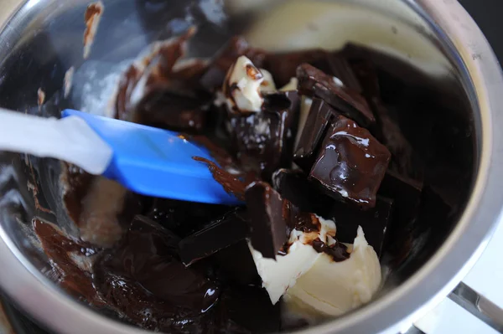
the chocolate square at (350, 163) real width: 3 cm
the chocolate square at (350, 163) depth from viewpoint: 24 cm
